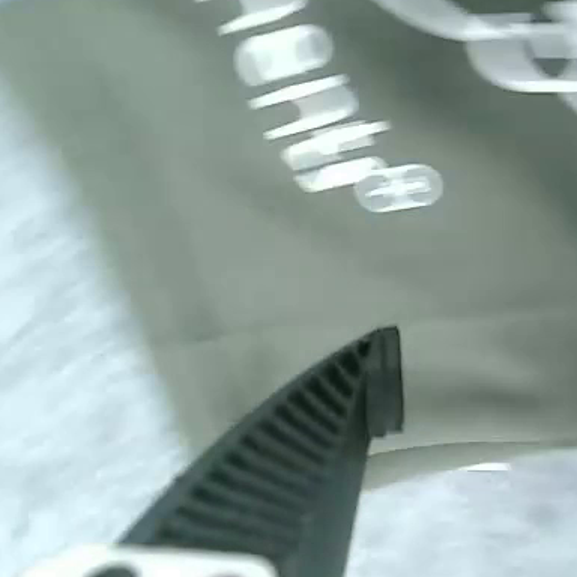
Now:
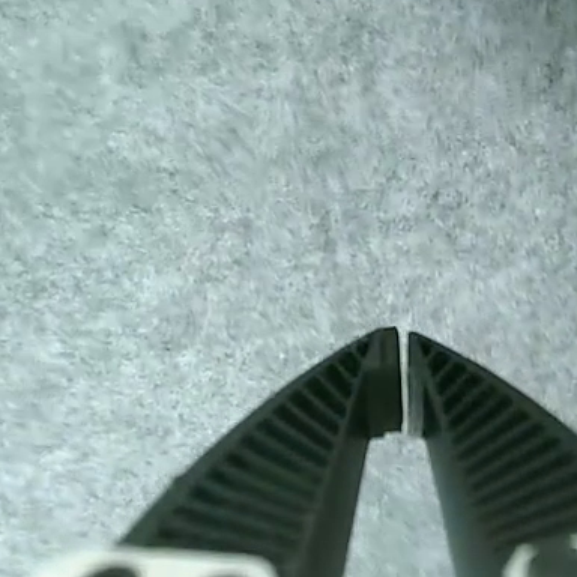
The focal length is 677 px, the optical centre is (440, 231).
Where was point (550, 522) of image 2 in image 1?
on the gripper
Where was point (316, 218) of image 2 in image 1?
hidden
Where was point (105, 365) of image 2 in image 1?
out of view
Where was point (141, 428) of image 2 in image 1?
out of view
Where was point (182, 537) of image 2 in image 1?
on the gripper
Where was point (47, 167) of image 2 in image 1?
out of view
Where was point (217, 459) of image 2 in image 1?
on the gripper
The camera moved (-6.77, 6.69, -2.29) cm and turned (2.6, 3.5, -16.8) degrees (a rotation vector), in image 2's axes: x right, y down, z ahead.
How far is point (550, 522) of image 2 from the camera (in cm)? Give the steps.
Same point in image 1: it moves with the camera, so can't triangulate
Estimated depth: about 8.2 cm
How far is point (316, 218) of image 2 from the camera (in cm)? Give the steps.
Same point in image 1: hidden, so can't triangulate
Estimated depth: about 23.2 cm
